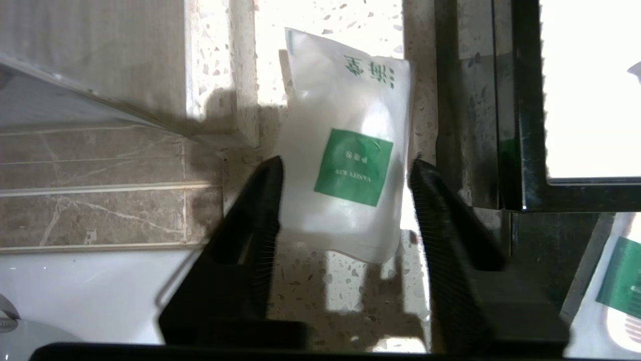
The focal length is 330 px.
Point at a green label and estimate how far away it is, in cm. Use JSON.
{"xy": [352, 173], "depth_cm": 14.4}
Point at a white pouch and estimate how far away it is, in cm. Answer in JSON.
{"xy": [341, 146], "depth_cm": 14.3}
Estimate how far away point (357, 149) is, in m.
0.143
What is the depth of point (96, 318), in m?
0.395
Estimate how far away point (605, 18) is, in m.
0.094
